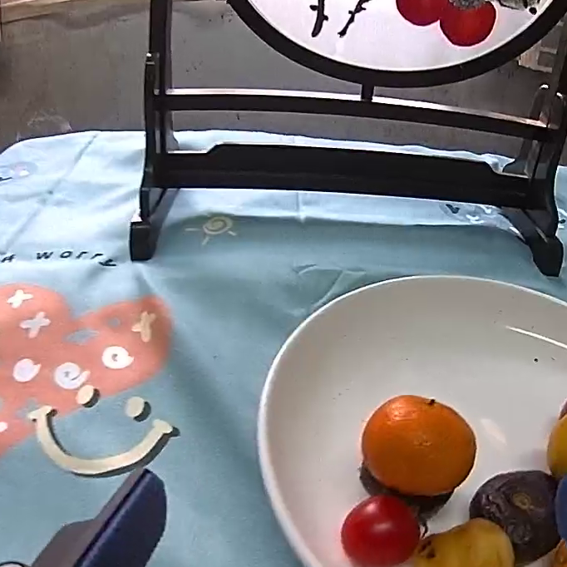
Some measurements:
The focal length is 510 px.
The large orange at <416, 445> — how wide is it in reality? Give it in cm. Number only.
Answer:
4.4
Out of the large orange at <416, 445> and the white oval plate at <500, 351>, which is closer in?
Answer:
large orange
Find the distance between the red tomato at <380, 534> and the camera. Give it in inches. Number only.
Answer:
7.3
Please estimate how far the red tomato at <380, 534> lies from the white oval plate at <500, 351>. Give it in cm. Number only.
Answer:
17.2
